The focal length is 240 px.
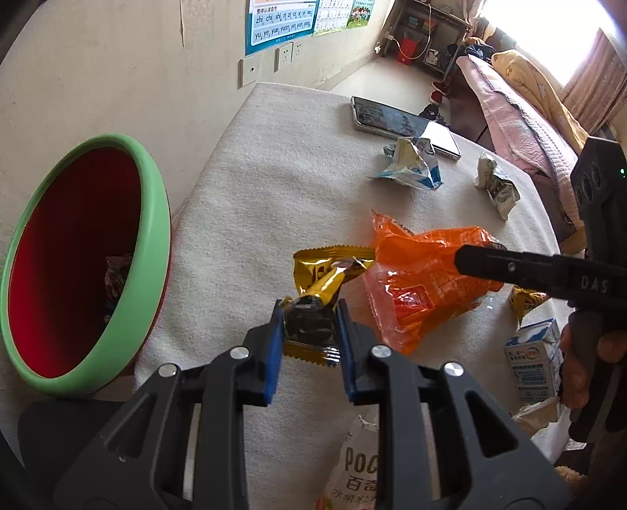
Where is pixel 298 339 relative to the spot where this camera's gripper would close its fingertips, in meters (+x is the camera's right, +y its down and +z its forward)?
(-0.006, 0.011, -0.018)

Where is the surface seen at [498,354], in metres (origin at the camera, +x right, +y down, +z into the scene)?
(0.177, 0.103, 0.160)

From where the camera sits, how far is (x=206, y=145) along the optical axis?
549 mm

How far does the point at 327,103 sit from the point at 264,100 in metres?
0.082

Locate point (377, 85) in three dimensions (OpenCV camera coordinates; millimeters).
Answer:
(424, -1046, 1275)

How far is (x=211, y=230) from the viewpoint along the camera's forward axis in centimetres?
17.3

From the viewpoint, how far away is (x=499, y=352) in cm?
16.2

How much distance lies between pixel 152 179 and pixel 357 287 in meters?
0.173

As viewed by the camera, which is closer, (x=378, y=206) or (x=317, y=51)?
(x=378, y=206)

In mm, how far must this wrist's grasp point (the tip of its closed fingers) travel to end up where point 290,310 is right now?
26

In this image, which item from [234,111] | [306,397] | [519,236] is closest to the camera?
[306,397]

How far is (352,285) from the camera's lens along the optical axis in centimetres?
17.2

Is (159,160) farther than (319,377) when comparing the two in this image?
Yes

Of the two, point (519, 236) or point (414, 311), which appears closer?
point (414, 311)

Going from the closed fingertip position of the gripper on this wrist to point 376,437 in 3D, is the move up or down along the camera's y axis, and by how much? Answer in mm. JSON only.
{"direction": "down", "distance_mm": 67}

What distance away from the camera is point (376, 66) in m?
1.470

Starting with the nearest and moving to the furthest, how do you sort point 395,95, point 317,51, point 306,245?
point 306,245
point 317,51
point 395,95

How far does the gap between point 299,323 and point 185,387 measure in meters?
0.060

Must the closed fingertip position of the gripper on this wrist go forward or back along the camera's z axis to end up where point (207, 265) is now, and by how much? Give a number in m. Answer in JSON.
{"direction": "forward", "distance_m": 0.030}

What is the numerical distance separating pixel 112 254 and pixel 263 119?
299 millimetres

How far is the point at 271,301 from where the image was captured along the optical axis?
0.158 metres

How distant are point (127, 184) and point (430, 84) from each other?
2230 millimetres

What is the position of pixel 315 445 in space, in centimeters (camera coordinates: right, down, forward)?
(0.2, 13.0, 11.7)

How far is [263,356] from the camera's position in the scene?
0.255 feet

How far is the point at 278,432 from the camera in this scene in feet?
0.389

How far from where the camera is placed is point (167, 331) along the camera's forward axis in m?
0.136

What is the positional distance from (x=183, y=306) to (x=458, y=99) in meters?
1.734
